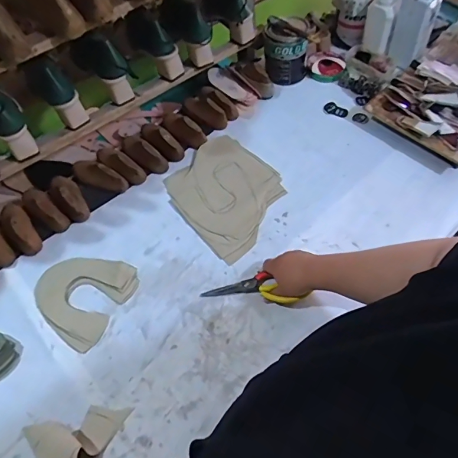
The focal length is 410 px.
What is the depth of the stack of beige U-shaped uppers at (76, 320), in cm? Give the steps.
Edges: (127, 263), (68, 344)
Physical span ≈ 19.0 cm
Span in the image = √((127 - 68)² + (344 - 263)²) = 100 px
Distance = focal length × physical span / span in the image = 410 × 19.0 / 100 = 77.9 cm
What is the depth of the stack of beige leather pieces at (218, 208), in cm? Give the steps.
Edges: (174, 172), (248, 251)
Physical span ≈ 23.4 cm
Span in the image = √((248 - 174)² + (251 - 172)²) = 108 px
Distance = focal length × physical span / span in the image = 410 × 23.4 / 108 = 88.8 cm
